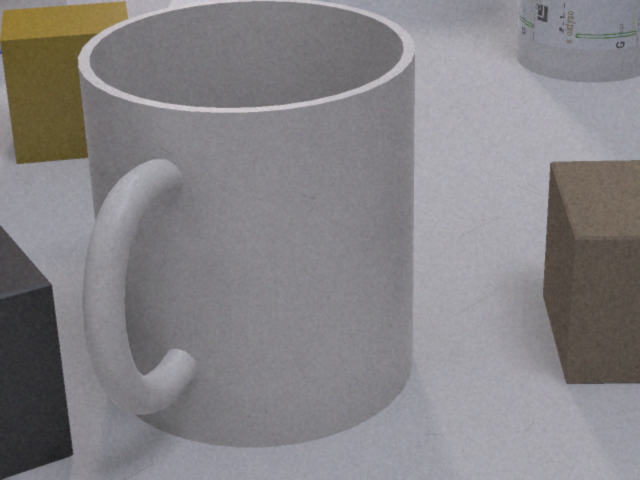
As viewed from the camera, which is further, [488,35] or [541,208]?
[488,35]

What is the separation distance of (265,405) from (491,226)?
152 mm

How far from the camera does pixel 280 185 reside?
1.151ft

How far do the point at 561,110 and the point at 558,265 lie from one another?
0.189m

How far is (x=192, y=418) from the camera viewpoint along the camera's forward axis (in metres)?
0.386

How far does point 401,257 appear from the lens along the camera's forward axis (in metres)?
0.388

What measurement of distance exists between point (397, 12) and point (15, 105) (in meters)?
0.240

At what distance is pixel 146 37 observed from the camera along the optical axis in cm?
41.0

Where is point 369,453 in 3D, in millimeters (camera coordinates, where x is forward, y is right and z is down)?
(382, 13, 58)

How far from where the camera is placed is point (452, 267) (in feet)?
1.558

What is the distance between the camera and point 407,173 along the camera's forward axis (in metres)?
0.382

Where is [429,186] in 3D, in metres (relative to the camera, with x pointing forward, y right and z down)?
(0.532, 0.041, -0.020)

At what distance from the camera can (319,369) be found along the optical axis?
14.91 inches

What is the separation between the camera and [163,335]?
0.378 m

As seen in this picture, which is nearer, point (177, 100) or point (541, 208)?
point (177, 100)

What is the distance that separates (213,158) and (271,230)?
24 millimetres

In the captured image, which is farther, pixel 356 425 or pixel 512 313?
pixel 512 313

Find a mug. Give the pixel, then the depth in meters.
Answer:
(250, 218), 0.354 meters
